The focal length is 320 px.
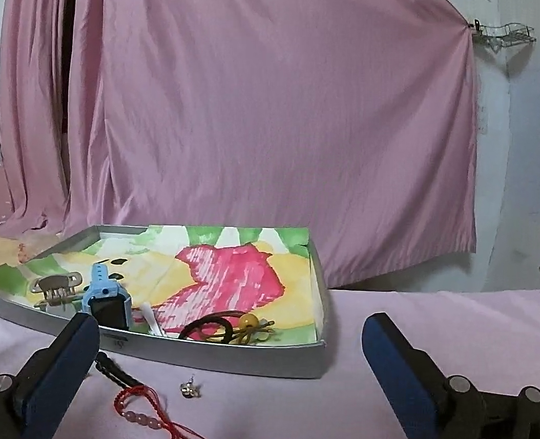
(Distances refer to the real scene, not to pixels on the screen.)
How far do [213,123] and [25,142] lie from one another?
3.661 feet

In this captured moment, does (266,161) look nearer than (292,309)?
No

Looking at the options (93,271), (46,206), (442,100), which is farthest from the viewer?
(46,206)

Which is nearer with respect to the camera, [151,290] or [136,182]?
[151,290]

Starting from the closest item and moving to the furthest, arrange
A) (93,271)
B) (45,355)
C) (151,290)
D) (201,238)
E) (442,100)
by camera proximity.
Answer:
1. (45,355)
2. (93,271)
3. (151,290)
4. (201,238)
5. (442,100)

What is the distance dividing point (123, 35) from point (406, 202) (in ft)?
3.822

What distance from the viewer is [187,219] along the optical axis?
1039mm

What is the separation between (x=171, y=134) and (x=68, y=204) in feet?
2.355

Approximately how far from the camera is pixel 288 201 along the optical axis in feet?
3.504

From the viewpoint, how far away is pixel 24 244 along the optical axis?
102.7 cm

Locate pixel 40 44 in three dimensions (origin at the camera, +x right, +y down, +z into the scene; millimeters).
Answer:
(-1016, -830, 994)

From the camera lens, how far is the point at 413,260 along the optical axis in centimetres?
108.5

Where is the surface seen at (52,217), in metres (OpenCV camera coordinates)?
(-1.097, -0.016, 1.323)

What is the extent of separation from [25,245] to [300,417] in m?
1.340

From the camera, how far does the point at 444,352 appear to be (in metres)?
0.245

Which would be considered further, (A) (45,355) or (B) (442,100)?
(B) (442,100)

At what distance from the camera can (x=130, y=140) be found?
3.266 ft

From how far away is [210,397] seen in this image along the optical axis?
199mm

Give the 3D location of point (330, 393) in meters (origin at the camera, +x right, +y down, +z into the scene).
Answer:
(0.049, 0.129, 0.208)

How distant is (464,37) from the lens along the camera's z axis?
2.869 feet

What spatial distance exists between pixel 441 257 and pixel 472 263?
0.186m

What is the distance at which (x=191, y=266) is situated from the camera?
403mm

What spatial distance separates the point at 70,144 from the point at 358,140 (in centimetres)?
107.0
